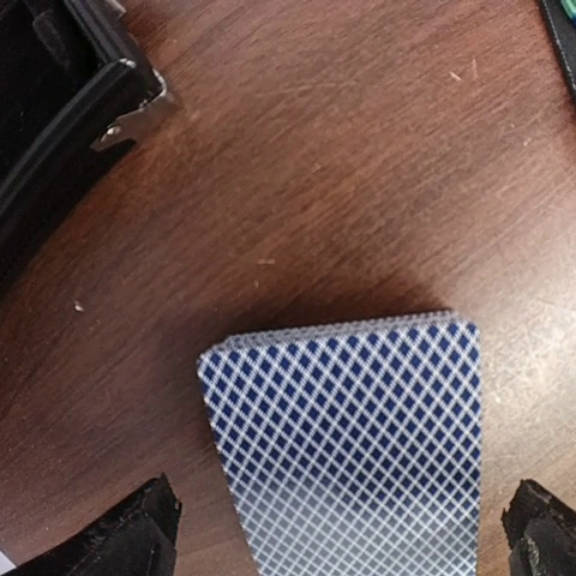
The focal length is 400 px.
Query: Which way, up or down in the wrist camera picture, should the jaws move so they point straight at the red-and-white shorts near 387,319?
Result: The camera can't see the red-and-white shorts from here.
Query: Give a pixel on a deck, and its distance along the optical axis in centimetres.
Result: 353,444, 8.7 cm
